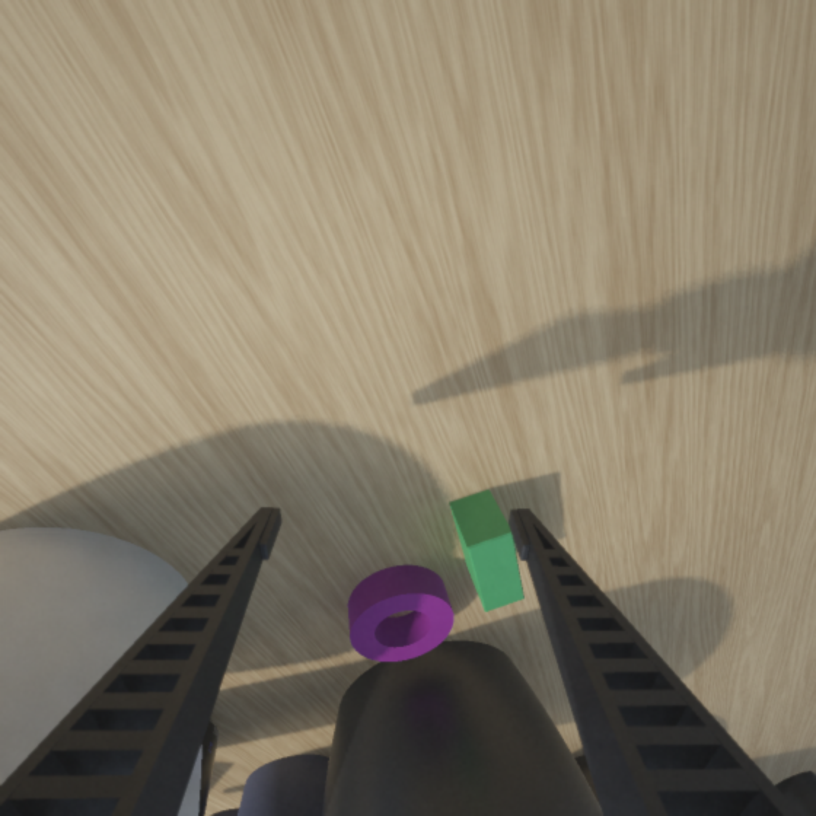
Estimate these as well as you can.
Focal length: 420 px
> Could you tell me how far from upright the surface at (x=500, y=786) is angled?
5°
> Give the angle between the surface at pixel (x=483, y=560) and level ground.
0°
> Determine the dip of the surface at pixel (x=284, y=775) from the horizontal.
82°
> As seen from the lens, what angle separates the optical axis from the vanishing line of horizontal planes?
59°
